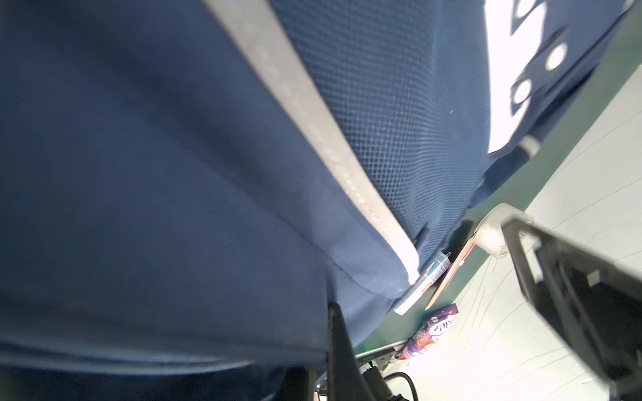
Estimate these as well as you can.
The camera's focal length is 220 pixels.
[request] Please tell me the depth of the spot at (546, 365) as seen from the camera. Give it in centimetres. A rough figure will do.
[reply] 47 centimetres
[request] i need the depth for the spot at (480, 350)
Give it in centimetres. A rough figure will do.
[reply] 56 centimetres
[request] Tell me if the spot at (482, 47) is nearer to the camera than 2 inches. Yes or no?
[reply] No
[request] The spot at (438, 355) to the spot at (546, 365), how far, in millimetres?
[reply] 230 millimetres
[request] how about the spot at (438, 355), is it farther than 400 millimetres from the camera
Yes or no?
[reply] Yes
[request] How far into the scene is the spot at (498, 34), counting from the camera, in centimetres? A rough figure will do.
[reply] 9 centimetres
